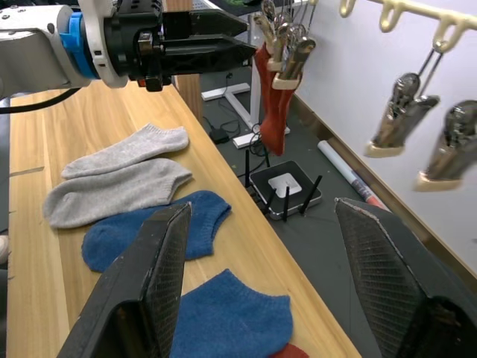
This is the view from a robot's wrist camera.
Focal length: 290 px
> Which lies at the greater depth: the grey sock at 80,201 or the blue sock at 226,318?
The grey sock.
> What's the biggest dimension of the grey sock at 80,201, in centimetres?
19.2 centimetres.
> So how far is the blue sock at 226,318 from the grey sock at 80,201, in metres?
0.246 metres.
